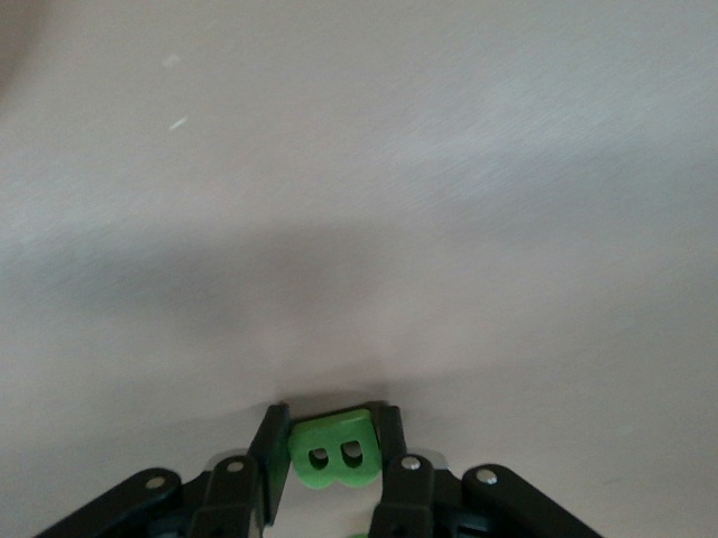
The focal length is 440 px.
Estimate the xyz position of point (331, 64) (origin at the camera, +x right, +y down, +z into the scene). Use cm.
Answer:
(-1.0, -7.0, 14.7)

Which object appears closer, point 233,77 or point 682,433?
point 233,77

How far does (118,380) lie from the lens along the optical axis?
0.158 metres

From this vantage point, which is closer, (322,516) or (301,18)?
(301,18)

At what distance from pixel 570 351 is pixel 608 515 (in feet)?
0.233

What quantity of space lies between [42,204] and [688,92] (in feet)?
0.756

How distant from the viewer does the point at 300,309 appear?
157 millimetres

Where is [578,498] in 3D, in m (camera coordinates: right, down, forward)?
(0.086, 0.090, 0.171)

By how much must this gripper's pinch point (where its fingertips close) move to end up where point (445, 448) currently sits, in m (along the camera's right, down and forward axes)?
(0.043, 0.009, 0.002)

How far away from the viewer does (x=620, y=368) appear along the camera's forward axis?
6.46 inches

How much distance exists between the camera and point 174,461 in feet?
0.534

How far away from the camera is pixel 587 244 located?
0.158 meters

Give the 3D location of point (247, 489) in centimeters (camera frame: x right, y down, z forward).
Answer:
(-2.8, 5.3, 10.5)

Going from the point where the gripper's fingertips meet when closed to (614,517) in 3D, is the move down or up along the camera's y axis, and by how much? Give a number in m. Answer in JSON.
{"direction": "down", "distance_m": 0.039}

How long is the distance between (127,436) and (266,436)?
6.4 centimetres

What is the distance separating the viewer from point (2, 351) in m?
0.155

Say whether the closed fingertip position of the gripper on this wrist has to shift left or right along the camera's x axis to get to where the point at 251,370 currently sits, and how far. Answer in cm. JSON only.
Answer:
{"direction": "left", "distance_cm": 3.0}

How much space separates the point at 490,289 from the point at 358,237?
0.171ft

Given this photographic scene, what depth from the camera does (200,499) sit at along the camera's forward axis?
0.108 meters

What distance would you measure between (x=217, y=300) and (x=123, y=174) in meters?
0.054

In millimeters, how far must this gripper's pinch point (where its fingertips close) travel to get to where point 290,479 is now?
26

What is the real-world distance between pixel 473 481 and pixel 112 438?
133mm

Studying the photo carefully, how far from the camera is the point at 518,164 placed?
0.503ft

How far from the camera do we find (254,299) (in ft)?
0.512
